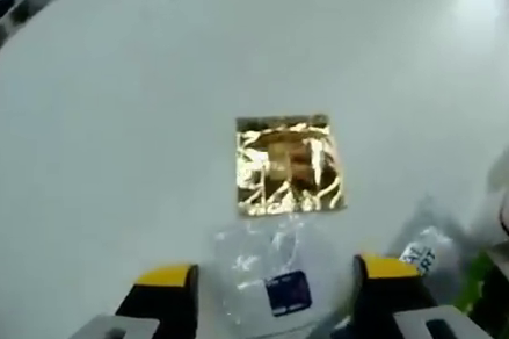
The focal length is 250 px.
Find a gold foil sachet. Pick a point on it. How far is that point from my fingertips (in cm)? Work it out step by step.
Where the fingertips would meet: pixel (268, 241), depth ≈ 12.4 cm
Gold foil sachet: pixel (289, 164), depth ≈ 14.8 cm
Forward = object depth - fingertip depth = 14.8 - 12.4 = 2.4 cm
Right of the fingertips ≈ 1.2 cm
Down from the fingertips ≈ -4.0 cm
Straight-line distance = √(forward² + right² + down²) = √(2.4² + 1.2² + (-4.0)²) = 4.8 cm
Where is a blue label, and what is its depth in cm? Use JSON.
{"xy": [274, 289], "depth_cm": 11.3}
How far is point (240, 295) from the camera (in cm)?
11.2
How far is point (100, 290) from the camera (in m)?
0.107
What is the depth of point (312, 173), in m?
0.145
